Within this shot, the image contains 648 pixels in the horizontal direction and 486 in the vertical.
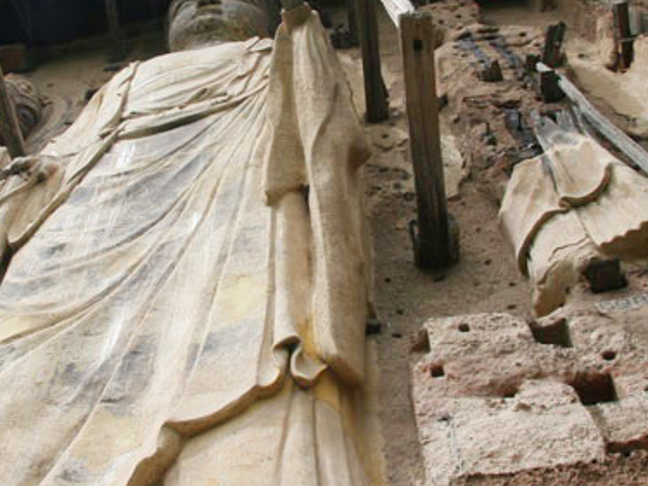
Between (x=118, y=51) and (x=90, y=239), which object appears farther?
(x=118, y=51)

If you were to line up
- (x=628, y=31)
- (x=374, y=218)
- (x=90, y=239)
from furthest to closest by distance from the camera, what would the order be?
(x=628, y=31)
(x=374, y=218)
(x=90, y=239)

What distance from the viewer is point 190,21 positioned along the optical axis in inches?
266

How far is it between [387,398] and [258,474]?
0.79 m

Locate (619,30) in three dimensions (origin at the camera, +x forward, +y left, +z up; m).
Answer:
(6.12, -2.02, 1.46)

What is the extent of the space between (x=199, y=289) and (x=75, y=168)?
1.65m

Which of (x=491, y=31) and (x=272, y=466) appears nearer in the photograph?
(x=272, y=466)

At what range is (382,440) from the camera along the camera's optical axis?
291cm

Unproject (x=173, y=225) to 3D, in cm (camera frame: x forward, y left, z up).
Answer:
(373, 65, 7)

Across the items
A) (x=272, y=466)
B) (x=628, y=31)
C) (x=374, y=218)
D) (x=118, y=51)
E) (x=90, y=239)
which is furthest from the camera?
(x=118, y=51)

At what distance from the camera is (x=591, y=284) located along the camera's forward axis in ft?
10.6

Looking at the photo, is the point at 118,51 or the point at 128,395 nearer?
the point at 128,395

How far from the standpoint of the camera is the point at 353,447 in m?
2.78

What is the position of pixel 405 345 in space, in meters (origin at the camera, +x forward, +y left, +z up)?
(3.49, -0.32, -0.40)

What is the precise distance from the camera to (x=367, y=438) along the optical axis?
2919 mm

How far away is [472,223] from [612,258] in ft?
4.60

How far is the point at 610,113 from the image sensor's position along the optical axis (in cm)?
557

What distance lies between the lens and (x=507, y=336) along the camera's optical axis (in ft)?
9.40

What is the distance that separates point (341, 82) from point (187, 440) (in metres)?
2.37

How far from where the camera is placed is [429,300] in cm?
395

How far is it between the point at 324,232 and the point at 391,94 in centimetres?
344

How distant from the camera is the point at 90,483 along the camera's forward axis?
8.35ft

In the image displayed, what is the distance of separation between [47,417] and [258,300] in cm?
82
